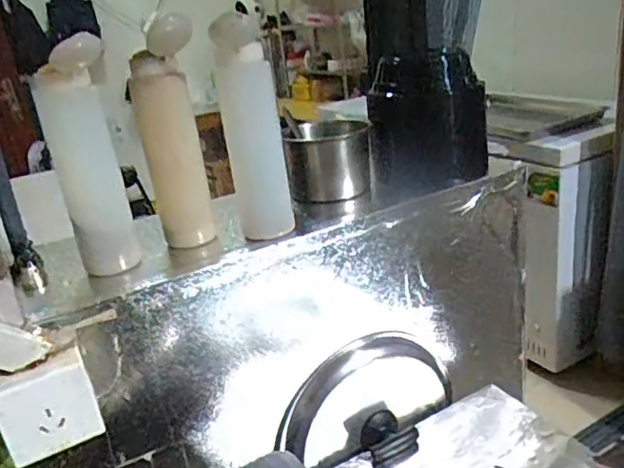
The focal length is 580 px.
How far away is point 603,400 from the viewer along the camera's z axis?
181.2 cm

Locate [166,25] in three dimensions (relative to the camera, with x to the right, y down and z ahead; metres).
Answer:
(-0.144, -0.208, 0.573)

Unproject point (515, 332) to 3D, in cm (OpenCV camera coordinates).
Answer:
(32.0, 15.5, 90.8)

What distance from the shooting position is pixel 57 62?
1.724ft

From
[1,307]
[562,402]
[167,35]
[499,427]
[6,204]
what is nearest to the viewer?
[1,307]

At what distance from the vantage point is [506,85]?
81.66 inches

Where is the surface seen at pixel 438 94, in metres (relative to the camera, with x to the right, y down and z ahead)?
(0.171, -0.188, 0.777)

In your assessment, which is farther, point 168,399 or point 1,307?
point 168,399

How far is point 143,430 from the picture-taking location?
62.9 cm

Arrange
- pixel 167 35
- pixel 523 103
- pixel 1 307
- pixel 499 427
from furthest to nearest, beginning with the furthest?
pixel 523 103 > pixel 499 427 > pixel 167 35 > pixel 1 307

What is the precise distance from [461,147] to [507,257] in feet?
0.581

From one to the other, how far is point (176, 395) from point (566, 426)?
1.470 meters

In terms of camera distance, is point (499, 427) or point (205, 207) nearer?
point (205, 207)

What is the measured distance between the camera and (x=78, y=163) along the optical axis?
0.590 metres

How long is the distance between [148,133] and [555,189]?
1356 mm

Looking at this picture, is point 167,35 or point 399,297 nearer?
point 167,35

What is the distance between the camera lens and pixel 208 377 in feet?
2.150

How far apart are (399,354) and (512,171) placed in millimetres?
294

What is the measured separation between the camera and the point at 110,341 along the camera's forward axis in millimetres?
585

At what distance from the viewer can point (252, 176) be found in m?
0.683

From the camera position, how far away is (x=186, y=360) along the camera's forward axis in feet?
2.084

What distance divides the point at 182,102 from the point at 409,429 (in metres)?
0.502

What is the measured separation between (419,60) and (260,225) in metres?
0.293
